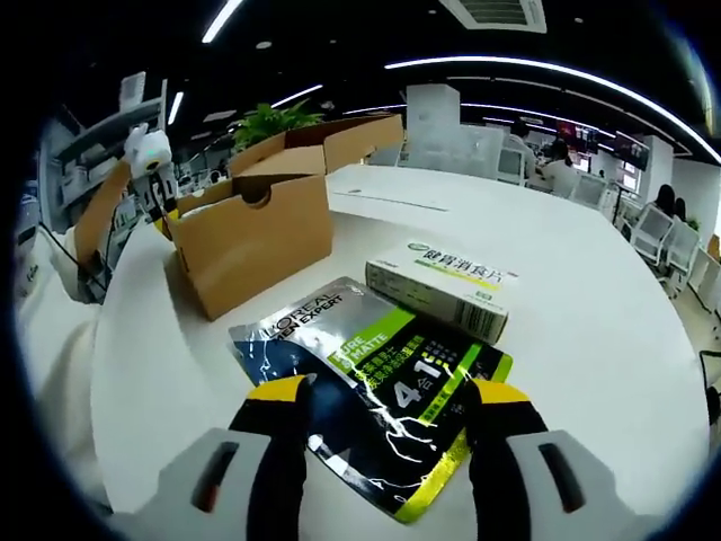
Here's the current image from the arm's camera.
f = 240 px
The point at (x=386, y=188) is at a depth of 58.7 cm.
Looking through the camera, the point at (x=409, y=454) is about 8.5 cm away.
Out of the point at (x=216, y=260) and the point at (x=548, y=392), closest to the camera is the point at (x=548, y=392).
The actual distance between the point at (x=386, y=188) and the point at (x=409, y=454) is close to 58.8 cm.
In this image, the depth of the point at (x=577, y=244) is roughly 30.3 cm.
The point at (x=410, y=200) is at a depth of 47.8 cm.
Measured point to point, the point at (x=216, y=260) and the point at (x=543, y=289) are 30.0 cm apart.
